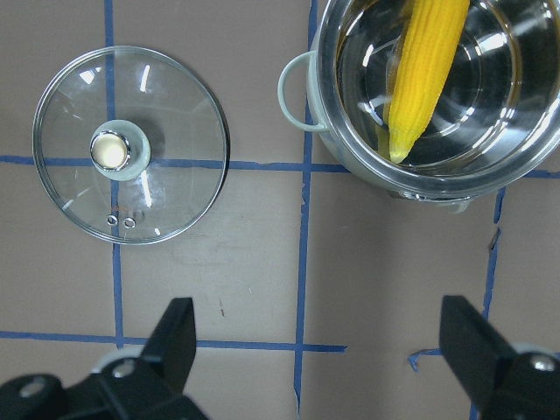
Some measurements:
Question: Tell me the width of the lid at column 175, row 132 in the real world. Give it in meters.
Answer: My estimate is 0.238 m.

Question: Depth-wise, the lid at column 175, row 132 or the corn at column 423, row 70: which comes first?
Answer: Pretty sure it's the corn.

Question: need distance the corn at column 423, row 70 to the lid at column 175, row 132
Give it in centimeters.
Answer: roughly 28.9 cm

